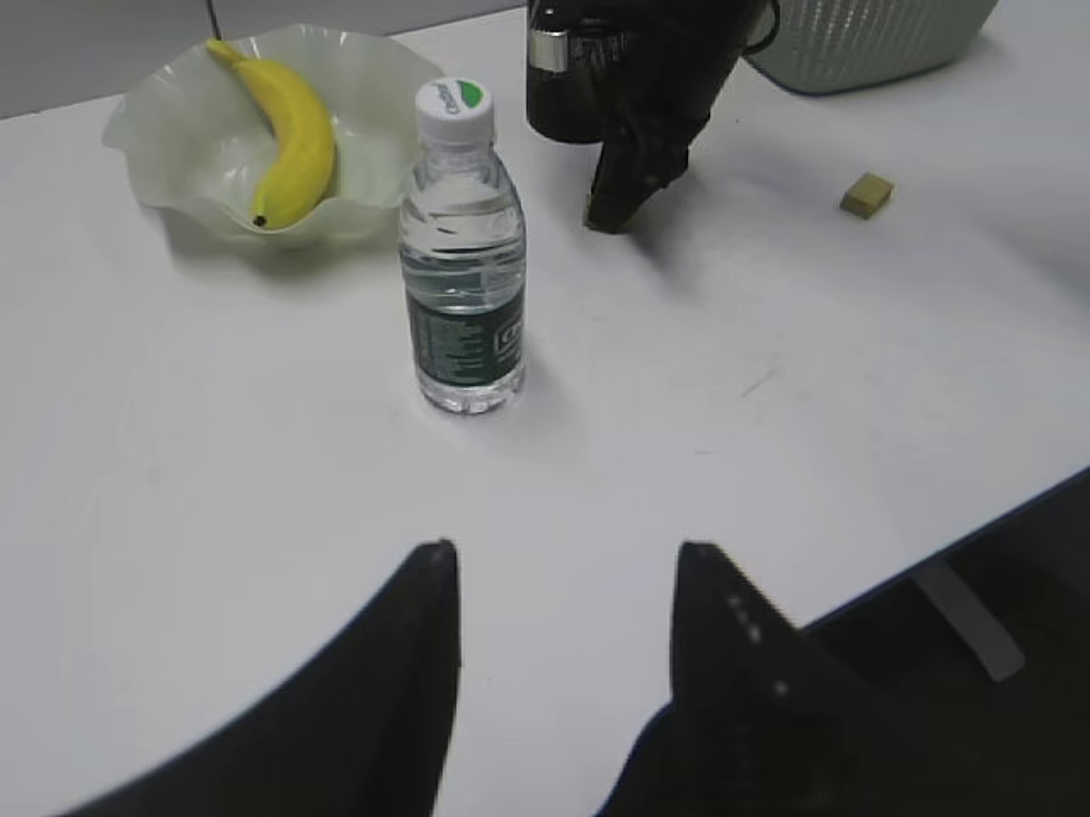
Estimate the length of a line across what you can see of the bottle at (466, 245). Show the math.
Real size ≈ 5.5 cm
Edge pixels: (401, 245), (525, 245)
Apparent size = 525 - 401 = 124 px
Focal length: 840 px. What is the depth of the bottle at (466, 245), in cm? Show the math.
Distance = focal length × real size / apparent size = 840 × 5.5 / 124 = 37.3 cm
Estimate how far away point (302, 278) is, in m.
0.507
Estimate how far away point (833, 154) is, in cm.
60.7
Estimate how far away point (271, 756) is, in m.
0.069
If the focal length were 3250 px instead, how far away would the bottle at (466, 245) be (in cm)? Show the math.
Distance = focal length × real size / apparent size = 3250 × 5.5 / 124 = 144.2 cm
